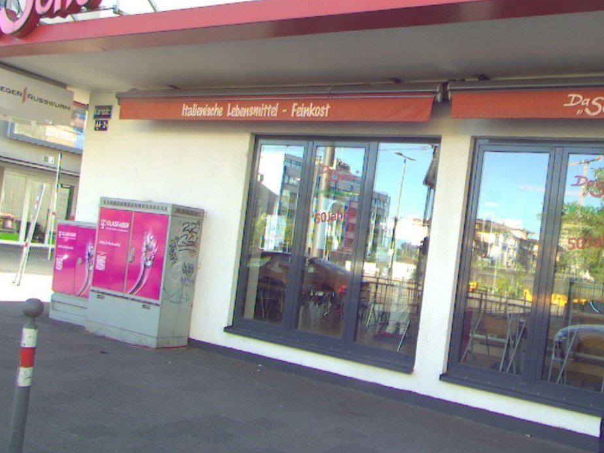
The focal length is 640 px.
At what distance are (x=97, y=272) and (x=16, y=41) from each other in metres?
2.82

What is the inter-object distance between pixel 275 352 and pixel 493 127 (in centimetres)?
354

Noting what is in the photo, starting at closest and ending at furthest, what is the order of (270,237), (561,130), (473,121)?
(561,130), (473,121), (270,237)

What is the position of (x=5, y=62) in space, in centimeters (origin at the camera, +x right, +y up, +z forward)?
(-382, 206, 945)

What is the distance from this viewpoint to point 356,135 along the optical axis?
7.22 meters

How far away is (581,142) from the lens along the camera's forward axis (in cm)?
565

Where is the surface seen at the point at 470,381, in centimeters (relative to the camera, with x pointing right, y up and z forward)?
(166, -147, 609)

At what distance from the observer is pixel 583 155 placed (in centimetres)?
558

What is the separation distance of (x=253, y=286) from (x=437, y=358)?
2936mm

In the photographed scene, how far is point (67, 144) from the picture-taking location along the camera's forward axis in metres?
28.7

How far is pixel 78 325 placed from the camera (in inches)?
372

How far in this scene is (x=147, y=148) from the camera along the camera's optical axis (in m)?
9.46

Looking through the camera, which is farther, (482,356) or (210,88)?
(210,88)

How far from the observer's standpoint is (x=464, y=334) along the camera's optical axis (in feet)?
20.5

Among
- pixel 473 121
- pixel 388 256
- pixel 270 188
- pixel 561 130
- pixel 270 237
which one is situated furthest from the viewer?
pixel 388 256

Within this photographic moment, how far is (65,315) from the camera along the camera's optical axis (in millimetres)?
9661

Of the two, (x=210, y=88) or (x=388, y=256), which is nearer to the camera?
(x=210, y=88)

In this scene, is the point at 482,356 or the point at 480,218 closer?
the point at 480,218

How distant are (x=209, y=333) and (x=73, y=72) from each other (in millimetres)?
3817

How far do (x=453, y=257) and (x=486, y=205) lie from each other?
0.78 metres

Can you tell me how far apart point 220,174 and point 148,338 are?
2159mm

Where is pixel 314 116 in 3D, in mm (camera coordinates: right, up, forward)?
(155, 1143, 7140)

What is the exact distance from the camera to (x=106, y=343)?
841cm
